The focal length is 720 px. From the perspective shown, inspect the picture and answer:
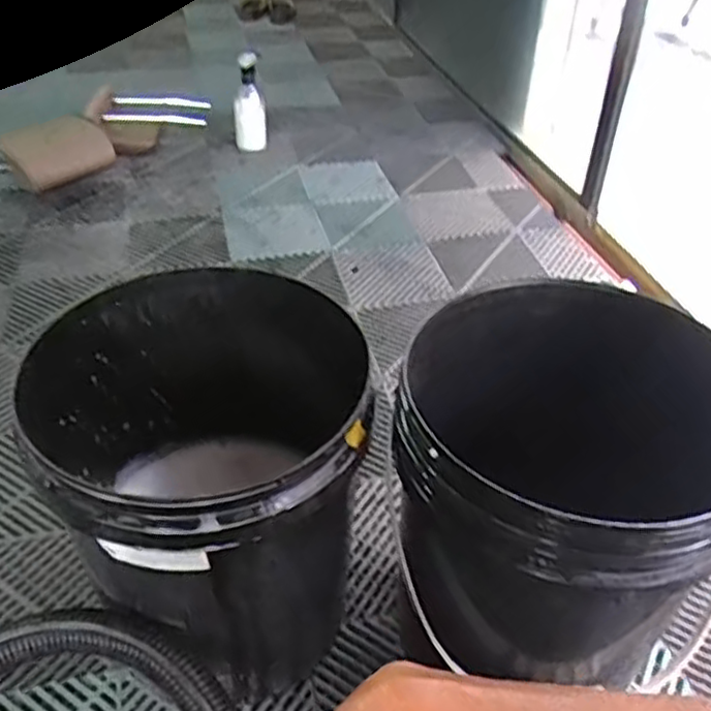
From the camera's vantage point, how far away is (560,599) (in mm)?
547

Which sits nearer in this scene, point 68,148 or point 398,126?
point 68,148

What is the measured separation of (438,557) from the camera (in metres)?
0.642

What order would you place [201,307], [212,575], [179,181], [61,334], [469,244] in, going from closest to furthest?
1. [212,575]
2. [61,334]
3. [201,307]
4. [469,244]
5. [179,181]

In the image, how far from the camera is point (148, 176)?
5.422 feet

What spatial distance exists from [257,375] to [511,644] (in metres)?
0.364

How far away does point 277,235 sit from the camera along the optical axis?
1466mm

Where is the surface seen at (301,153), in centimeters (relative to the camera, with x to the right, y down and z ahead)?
(-12.7, -47.2, 168.6)

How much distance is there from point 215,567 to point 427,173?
1281mm

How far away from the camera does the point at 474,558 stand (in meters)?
0.571

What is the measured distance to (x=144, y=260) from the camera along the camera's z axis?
136.7 cm

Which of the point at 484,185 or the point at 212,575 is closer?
the point at 212,575

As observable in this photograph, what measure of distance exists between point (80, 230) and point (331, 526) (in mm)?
1025

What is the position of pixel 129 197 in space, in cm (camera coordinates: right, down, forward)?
(-48.8, -34.1, 156.0)

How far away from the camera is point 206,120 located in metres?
1.767

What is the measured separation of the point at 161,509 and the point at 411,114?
5.515 ft

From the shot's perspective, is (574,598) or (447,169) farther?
(447,169)

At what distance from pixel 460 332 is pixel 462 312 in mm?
24

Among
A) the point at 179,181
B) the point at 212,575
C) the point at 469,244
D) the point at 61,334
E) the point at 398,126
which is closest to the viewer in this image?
the point at 212,575

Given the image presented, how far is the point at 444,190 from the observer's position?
1.645 metres

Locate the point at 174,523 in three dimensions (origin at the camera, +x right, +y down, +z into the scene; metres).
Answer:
(-0.131, 0.121, 0.522)

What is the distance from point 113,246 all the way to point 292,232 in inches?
13.95

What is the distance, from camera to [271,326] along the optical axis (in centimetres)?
73.8
